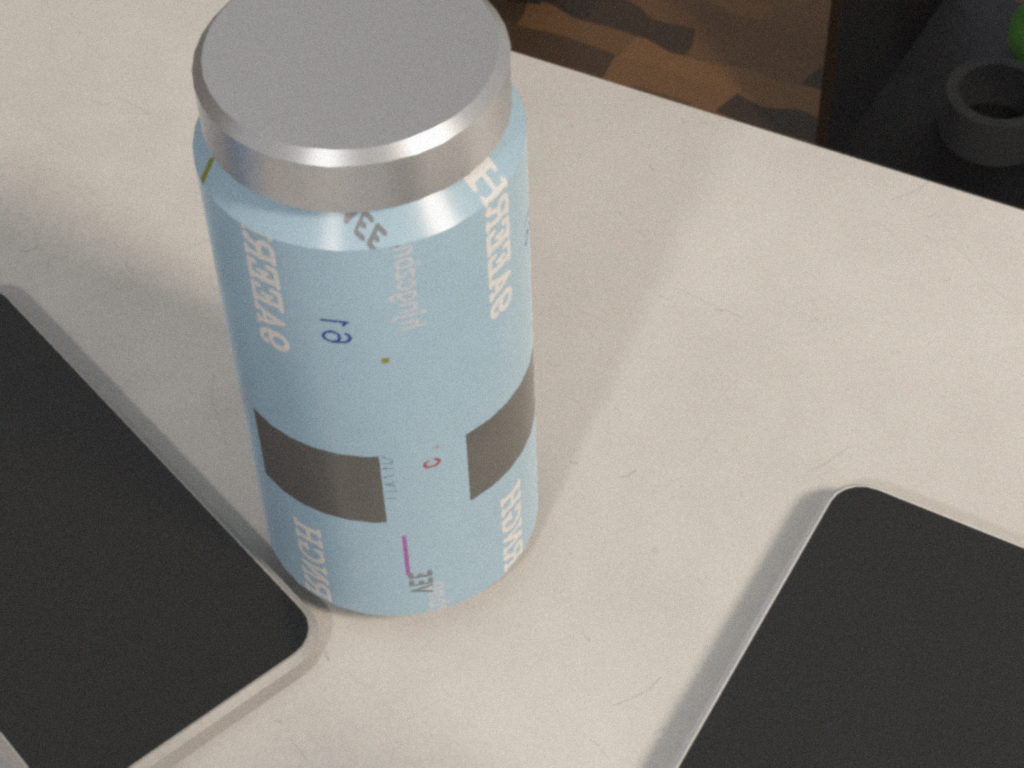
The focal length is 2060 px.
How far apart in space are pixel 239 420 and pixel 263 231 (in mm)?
135

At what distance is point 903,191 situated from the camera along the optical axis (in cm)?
54.1

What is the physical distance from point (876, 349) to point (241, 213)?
19.5 cm

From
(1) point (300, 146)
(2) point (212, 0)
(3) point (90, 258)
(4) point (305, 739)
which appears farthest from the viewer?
(2) point (212, 0)

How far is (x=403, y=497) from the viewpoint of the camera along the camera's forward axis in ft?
1.375

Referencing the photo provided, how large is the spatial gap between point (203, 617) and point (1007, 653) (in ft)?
0.567

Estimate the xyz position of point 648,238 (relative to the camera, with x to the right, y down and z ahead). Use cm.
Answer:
(3.5, -3.8, 53.2)

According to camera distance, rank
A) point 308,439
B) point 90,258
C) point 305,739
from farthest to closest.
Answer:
point 90,258 → point 305,739 → point 308,439

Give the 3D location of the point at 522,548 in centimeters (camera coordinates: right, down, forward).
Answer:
(0.2, 3.7, 46.0)

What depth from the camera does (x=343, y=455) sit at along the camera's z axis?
409 millimetres

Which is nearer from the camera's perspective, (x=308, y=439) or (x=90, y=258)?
(x=308, y=439)

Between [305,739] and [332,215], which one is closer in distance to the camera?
[332,215]

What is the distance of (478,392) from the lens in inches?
15.97

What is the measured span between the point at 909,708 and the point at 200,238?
22.3 centimetres

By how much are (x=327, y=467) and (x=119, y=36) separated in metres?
0.225

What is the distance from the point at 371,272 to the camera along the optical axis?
0.369 m

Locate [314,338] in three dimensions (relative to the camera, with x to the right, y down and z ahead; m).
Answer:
(-0.037, -0.008, 0.384)

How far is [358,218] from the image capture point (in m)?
0.364

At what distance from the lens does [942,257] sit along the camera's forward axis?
0.525 m

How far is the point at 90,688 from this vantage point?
1.438 ft

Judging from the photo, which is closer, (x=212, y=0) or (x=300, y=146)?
(x=300, y=146)

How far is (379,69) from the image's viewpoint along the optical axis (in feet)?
1.199

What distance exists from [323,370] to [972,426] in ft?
0.576
